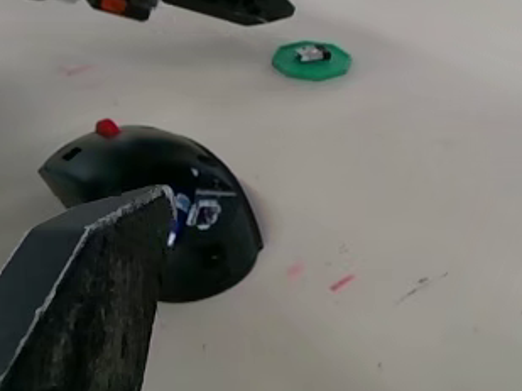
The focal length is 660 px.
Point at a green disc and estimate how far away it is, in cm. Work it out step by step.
Position in the image: (306, 60)
Opposite edges: (272, 60), (350, 60)
Span in pixels = 350 - 272 = 78 px
Actual span ≈ 4.6 cm
Distance from the camera = focal length · actual span / span in pixels = 660 · 4.6 / 78 = 38.9 cm
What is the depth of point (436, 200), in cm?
29.1
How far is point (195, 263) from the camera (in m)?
0.237
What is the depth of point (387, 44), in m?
0.425
